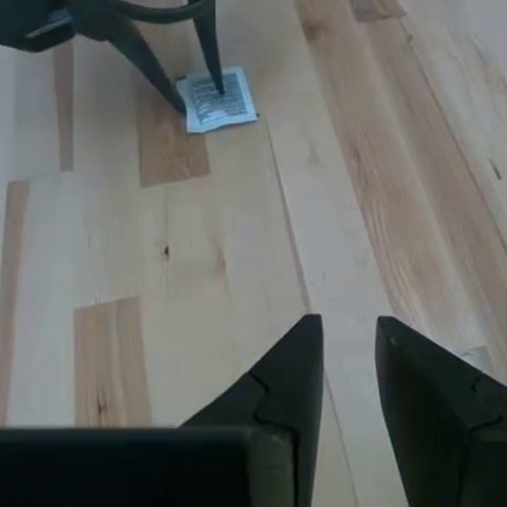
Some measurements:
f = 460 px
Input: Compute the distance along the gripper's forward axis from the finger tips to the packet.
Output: roughly 24 centimeters
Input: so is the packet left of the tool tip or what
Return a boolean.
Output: true
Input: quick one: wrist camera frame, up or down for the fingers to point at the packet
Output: up
